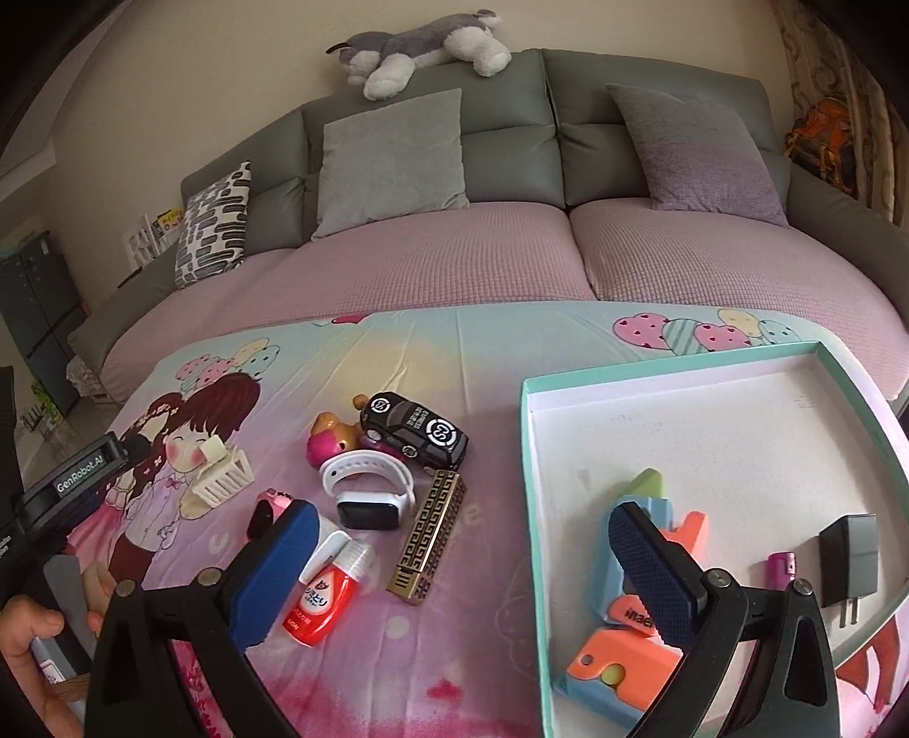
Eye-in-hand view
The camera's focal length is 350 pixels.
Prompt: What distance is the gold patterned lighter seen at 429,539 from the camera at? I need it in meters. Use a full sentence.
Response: The gold patterned lighter seen at 429,539 lies at roughly 0.177 m from the camera.

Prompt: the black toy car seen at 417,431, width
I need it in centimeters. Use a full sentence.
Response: To grasp the black toy car seen at 417,431, the gripper must open about 3.5 cm.

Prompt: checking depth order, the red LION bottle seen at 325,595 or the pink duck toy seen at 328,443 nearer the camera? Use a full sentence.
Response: Between the pink duck toy seen at 328,443 and the red LION bottle seen at 325,595, the nearer to the camera turns out to be the red LION bottle.

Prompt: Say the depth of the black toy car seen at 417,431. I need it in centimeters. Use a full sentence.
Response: Looking through the camera, the black toy car seen at 417,431 is about 21.1 cm away.

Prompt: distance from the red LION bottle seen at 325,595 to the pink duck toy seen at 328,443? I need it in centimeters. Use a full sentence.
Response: The estimated distance from the pink duck toy seen at 328,443 to the red LION bottle seen at 325,595 is 9.9 cm.

